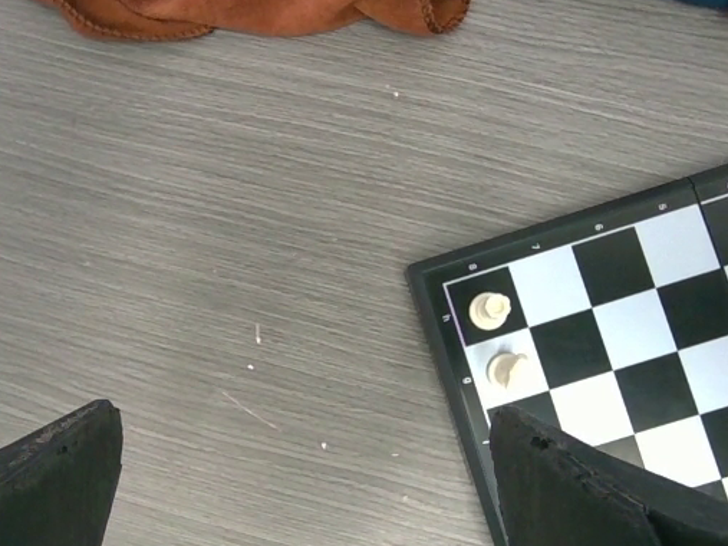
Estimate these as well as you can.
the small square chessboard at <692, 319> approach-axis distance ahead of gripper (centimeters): 11.4
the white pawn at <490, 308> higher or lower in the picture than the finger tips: higher
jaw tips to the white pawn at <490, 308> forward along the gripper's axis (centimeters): 11.8
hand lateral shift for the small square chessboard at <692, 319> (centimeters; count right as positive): 18.2
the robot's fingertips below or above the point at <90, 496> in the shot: above
